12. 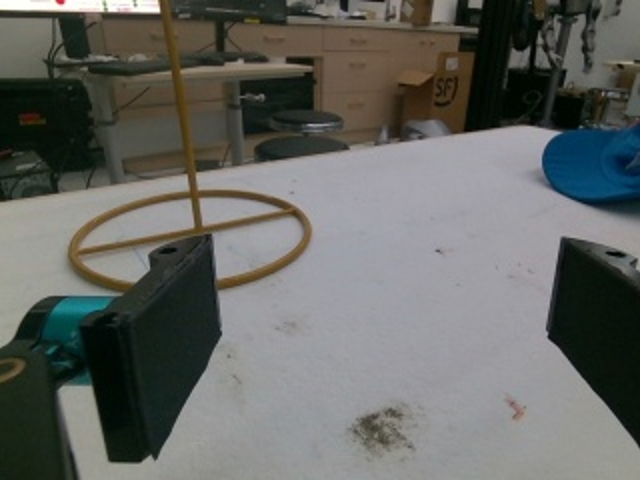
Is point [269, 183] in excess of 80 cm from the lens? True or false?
False

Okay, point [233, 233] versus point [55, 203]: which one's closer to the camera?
Point [233, 233]

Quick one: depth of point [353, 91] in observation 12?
About 303.5 cm

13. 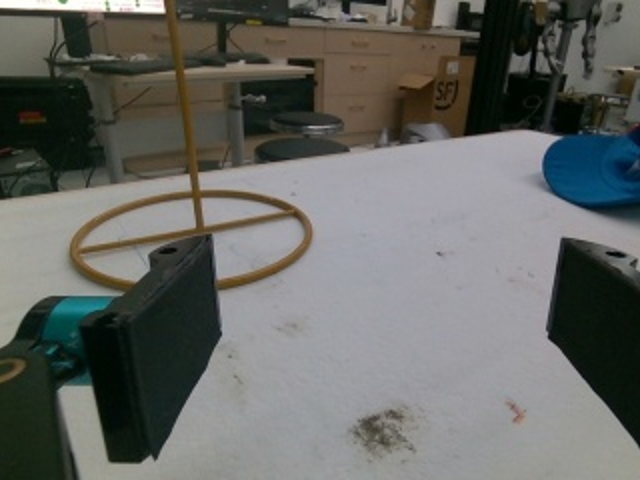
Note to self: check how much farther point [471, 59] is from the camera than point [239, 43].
About 48.3 cm

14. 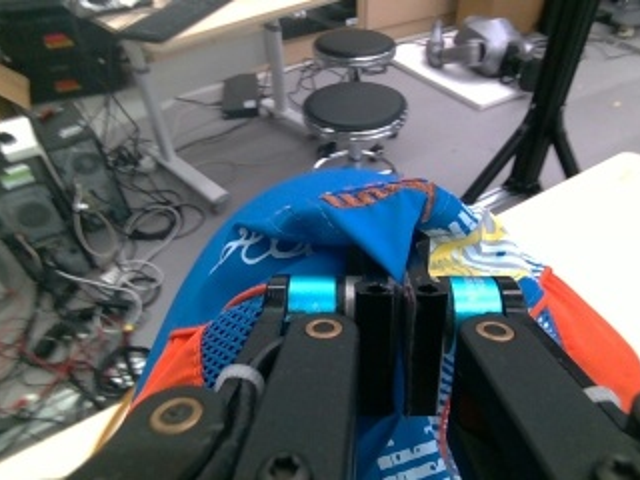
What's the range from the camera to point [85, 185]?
About 146.3 cm

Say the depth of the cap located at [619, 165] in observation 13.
About 44.9 cm

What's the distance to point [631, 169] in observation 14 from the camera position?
About 65.6 cm

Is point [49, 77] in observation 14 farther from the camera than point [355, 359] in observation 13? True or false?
True

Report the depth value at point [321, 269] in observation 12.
About 27.2 cm

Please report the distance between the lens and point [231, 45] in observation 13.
About 243.0 cm

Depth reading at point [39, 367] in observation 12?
About 6.0 cm

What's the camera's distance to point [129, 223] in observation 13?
About 33.3 cm

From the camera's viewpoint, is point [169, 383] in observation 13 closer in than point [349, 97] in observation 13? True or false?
True

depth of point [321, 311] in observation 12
About 23.3 cm

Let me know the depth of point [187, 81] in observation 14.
About 233.7 cm

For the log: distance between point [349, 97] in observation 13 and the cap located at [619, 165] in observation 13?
About 275.2 cm

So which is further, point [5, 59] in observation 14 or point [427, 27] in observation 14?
Point [427, 27] in observation 14

